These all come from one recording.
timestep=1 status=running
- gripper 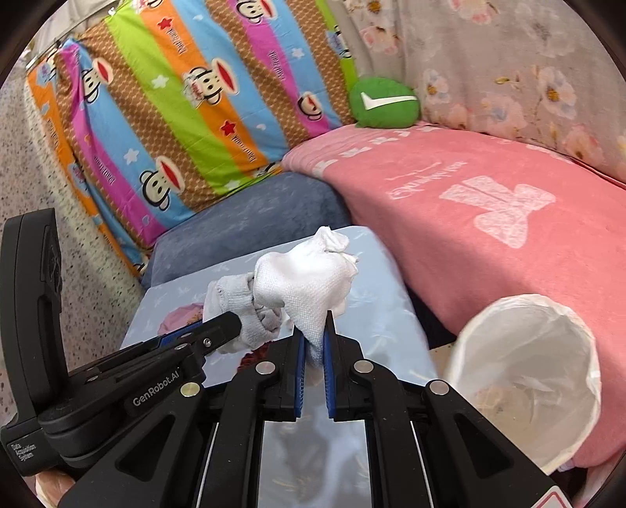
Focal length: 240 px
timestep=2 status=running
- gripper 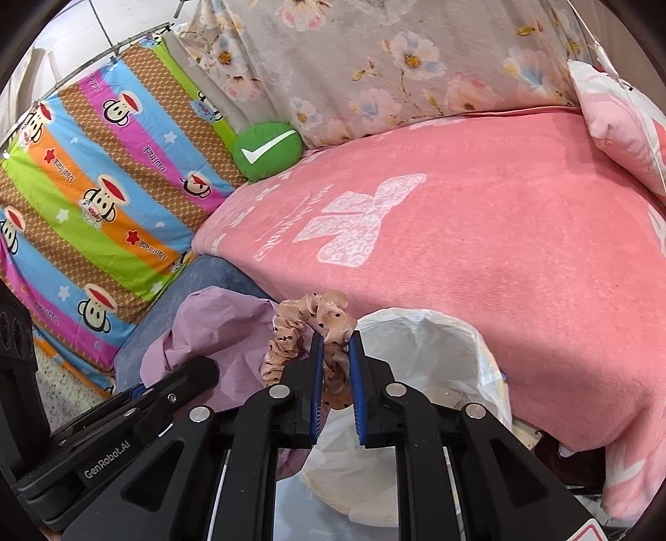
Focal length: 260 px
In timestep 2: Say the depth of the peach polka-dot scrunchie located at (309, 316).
132 millimetres.

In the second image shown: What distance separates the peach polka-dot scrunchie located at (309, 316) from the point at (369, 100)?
924 millimetres.

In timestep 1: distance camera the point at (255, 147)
958 millimetres.

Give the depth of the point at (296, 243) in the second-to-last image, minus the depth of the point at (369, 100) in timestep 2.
-198 millimetres.

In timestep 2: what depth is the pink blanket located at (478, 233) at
315 millimetres.

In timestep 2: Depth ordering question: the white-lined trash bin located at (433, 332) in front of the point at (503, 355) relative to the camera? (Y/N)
N.

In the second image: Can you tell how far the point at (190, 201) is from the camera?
1030 millimetres.

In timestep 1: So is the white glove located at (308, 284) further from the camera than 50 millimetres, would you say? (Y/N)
Y.

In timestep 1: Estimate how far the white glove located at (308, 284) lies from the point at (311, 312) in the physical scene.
14 millimetres.

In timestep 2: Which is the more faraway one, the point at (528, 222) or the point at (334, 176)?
The point at (334, 176).

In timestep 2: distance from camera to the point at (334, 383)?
115 millimetres.

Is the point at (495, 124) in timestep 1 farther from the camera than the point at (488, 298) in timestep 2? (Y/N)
Y.

